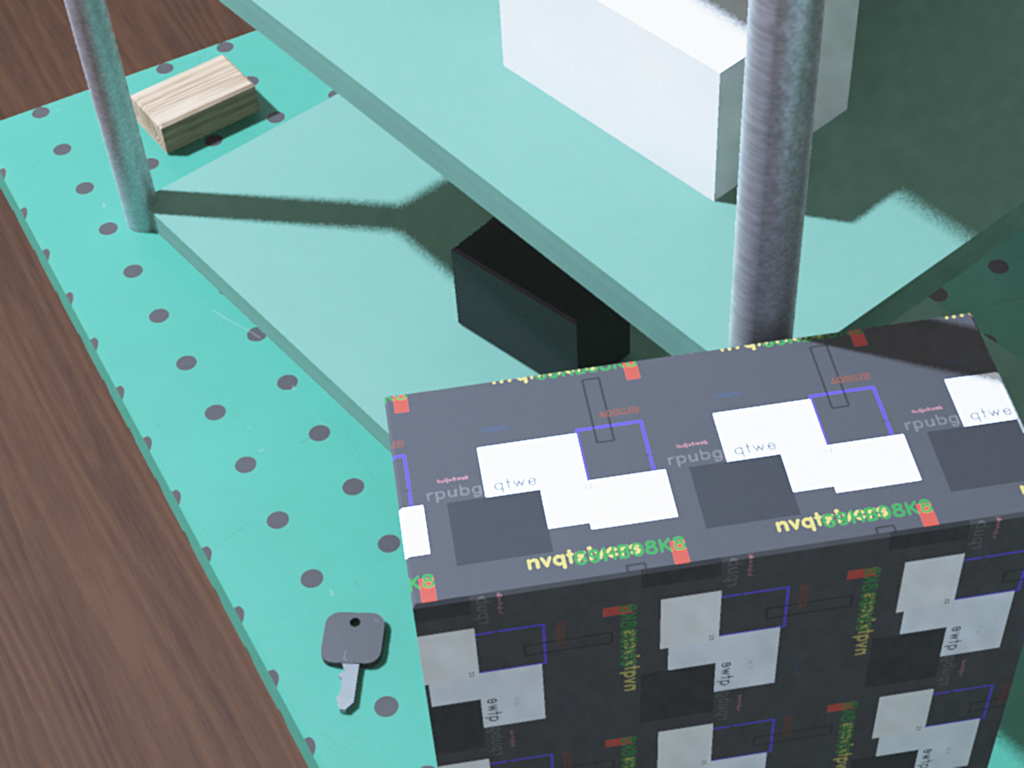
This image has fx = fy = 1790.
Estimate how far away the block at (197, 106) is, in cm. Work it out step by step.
True span ≈ 3.3 cm
Endpoints: (181, 73), (210, 133)
Span in pixels = sqrt((210 - 181)^2 + (133 - 73)^2) = 67 px
Depth = focal length * true span / span in pixels = 1790 * 3.3 / 67 = 88.2 cm
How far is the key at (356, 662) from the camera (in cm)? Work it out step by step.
True span ≈ 1.9 cm
Endpoints: (322, 658), (375, 665)
Span in pixels = sqrt((375 - 322)^2 + (665 - 658)^2) = 53 px
Depth = focal length * true span / span in pixels = 1790 * 1.9 / 53 = 64.2 cm
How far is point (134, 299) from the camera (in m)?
0.769
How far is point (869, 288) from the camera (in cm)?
48.2
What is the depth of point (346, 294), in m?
0.747
